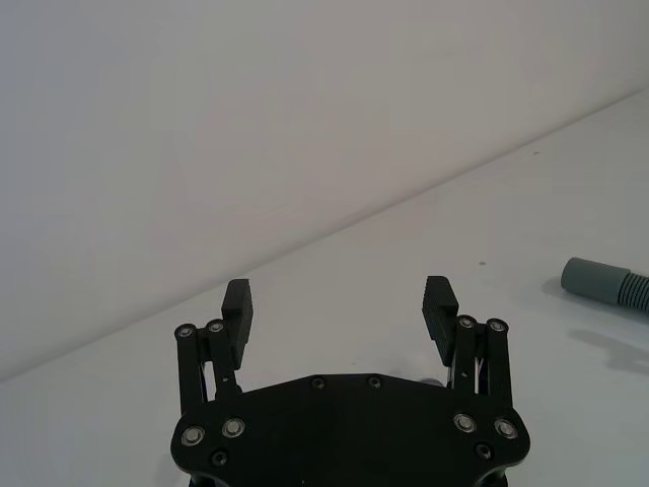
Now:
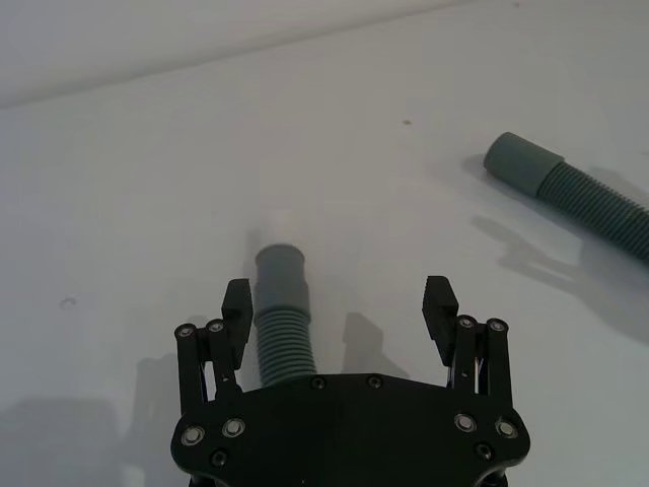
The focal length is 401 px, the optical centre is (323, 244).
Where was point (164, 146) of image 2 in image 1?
[309, 318]
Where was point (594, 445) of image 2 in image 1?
out of view
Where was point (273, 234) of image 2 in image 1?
[416, 373]
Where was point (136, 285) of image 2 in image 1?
hidden
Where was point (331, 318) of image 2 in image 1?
hidden
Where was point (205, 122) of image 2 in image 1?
[333, 293]
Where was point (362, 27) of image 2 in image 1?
[422, 197]
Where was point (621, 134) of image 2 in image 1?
out of view
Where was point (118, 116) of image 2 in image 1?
[268, 301]
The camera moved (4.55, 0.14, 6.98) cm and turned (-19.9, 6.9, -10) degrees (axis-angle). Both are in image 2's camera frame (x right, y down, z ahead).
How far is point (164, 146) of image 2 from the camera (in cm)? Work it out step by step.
Same point in image 1: (309, 318)
Lens distortion: small
Corrected for the turn = (309, 318) rotated by (19.9, -6.9, 10) degrees = (260, 170)
Disparity in x = 260 - 164 = 96 px
Pixels from centre = 260 - 323 = -63 px
Depth = (focal length * move right - pixels from centre * move ahead) / disparity = (401 * 4.55 - (-63) * 6.98) / 96 = (1824.55 - (-439.74)) / 96 = 2264.29 / 96 = 23.6 cm
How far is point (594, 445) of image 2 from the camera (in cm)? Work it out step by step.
Same point in image 1: out of view, so can't triangulate
Depth by eye ≈ 15.7 cm
